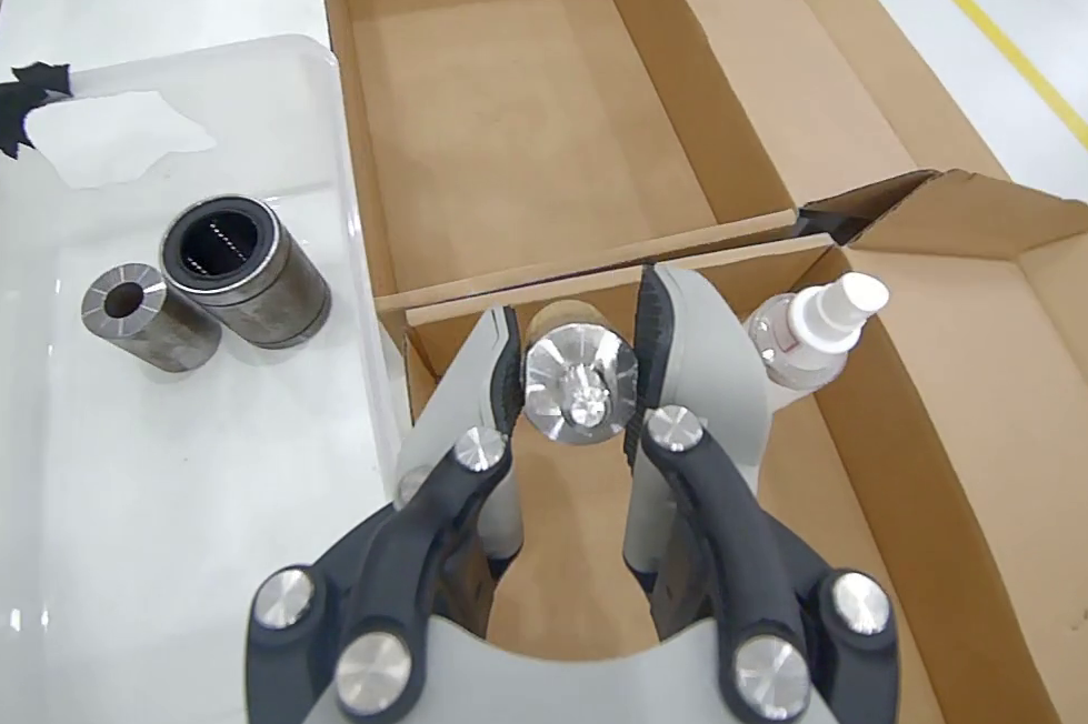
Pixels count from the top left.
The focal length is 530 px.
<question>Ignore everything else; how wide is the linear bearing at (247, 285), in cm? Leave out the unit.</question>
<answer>5.4</answer>
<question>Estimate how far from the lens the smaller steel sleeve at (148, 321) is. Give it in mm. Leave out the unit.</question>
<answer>231</answer>
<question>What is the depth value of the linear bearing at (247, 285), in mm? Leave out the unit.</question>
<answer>225</answer>
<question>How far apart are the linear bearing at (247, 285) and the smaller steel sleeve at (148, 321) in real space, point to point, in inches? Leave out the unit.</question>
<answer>2.1</answer>
